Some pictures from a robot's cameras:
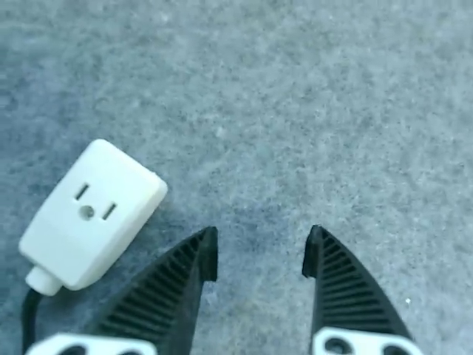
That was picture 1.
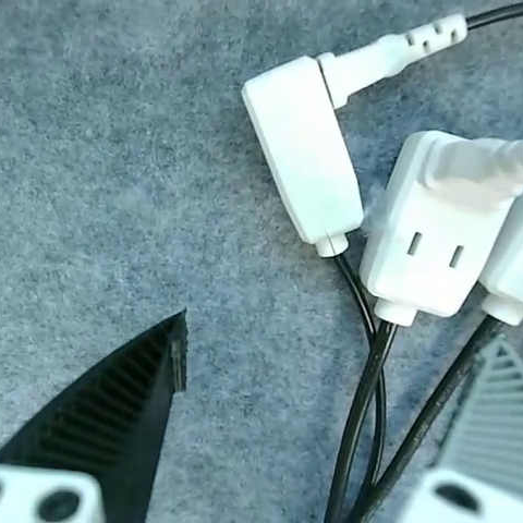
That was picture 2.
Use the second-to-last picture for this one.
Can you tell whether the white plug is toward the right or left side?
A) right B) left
B

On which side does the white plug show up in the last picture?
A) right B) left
A

